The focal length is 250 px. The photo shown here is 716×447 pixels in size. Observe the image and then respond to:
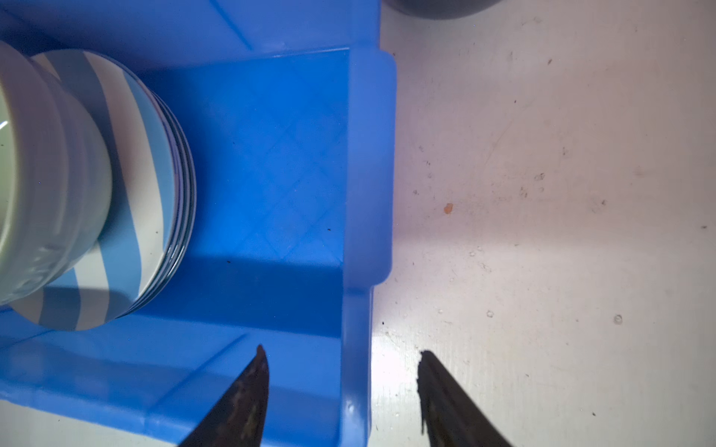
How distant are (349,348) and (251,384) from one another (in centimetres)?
4.3

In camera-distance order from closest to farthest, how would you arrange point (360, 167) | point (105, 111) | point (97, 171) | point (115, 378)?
1. point (360, 167)
2. point (115, 378)
3. point (97, 171)
4. point (105, 111)

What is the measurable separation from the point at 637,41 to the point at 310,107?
0.738 ft

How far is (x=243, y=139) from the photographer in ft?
0.712

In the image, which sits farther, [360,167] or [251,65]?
[251,65]

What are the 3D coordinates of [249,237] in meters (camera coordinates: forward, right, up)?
(0.214, -0.080, -0.012)

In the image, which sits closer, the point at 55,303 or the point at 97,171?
the point at 97,171

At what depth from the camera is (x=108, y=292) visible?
193 millimetres

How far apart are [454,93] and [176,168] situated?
0.211 metres

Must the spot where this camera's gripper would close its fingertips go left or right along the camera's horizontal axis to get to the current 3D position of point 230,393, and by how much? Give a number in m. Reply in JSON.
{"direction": "left", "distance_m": 0.031}

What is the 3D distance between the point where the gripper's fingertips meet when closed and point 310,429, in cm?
4.6

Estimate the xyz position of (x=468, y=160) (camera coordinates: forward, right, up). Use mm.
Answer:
(184, 92, 42)

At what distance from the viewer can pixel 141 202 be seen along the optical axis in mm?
187

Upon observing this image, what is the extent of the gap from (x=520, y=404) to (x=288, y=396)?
16.2 centimetres

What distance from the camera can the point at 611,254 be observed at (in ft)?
0.544

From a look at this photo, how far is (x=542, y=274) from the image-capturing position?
0.174 m

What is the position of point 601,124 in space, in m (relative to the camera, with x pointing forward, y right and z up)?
(0.168, 0.173, 0.061)

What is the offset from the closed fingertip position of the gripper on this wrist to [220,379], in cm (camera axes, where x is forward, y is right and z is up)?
(5.5, -7.2, -3.7)

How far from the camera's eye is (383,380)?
0.195 meters

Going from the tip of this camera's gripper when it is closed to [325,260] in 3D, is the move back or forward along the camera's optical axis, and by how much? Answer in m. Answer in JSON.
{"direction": "forward", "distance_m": 0.106}

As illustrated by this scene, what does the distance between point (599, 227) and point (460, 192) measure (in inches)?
3.56

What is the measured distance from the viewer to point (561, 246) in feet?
0.563

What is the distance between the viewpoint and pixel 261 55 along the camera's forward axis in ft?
0.695

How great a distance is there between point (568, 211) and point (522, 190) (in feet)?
0.103

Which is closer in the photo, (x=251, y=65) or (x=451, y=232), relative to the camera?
(x=451, y=232)

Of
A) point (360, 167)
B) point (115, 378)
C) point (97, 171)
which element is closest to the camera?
point (360, 167)

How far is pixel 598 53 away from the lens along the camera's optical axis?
0.552ft
